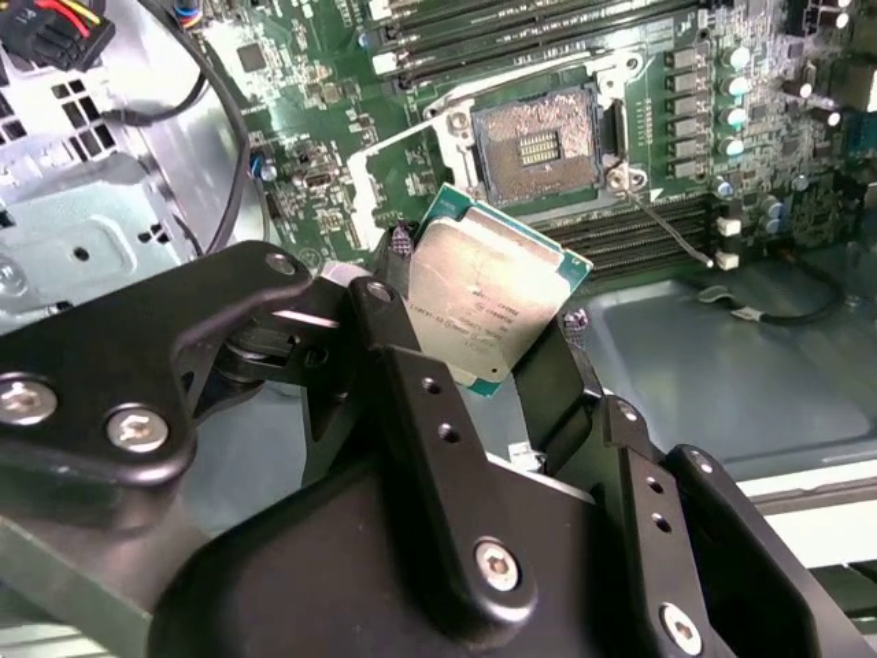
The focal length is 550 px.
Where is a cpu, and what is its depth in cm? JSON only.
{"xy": [487, 294], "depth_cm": 15.2}
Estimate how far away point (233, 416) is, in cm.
30.7
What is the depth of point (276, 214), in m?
0.285
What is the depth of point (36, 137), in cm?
22.2
